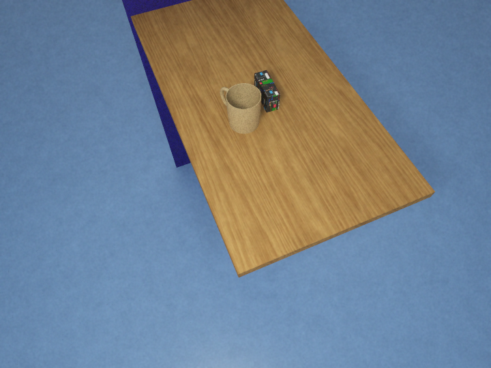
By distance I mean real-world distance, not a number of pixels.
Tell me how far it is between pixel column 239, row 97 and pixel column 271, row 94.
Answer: 0.087 m
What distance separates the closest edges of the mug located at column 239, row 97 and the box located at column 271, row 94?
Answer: 0.025 m
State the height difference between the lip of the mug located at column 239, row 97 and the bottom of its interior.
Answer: 0.094 m
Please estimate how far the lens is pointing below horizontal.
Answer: 60 degrees
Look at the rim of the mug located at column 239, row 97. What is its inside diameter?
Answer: 0.086 m
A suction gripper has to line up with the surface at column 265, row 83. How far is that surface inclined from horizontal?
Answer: 1 degree
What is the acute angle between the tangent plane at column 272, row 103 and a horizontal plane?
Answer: 90 degrees
